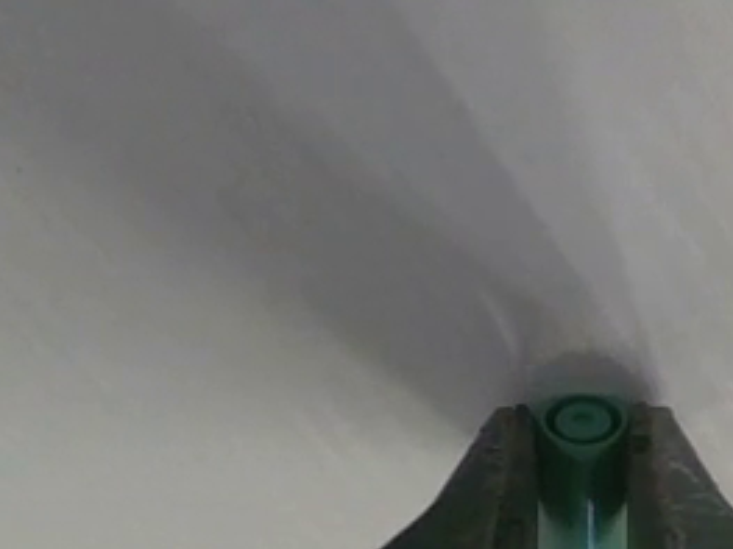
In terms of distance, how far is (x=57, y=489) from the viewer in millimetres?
158

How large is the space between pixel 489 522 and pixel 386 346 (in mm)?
37

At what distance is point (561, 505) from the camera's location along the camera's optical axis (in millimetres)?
131

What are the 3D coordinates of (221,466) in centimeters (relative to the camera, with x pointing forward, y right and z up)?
(15.1, -1.7, -2.3)

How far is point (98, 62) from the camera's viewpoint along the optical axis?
0.398 feet

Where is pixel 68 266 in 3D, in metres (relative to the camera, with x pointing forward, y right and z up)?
(0.136, -0.031, 0.001)

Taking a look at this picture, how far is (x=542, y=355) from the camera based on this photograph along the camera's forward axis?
0.434 feet

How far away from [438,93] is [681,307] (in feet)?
0.115

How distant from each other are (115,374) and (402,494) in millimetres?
36

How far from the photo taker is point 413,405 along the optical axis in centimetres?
14.0

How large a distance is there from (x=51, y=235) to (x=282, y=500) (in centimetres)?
4.3

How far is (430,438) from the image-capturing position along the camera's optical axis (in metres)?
0.143

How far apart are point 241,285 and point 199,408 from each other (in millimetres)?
20

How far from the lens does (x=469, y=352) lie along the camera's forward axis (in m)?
0.134

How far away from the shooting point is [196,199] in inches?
5.06

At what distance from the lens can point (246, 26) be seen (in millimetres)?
116

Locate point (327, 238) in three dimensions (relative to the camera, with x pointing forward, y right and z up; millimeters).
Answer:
(128, -3, 4)

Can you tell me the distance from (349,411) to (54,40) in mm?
51
